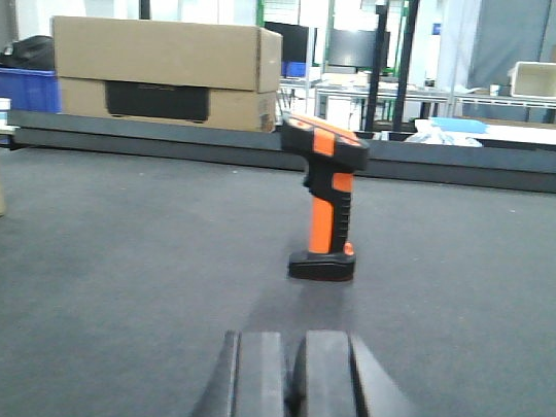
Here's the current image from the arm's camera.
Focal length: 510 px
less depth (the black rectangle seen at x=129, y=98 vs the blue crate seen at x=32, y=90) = the black rectangle
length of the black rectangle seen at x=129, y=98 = 0.8 feet
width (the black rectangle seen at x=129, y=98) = 0.2 feet
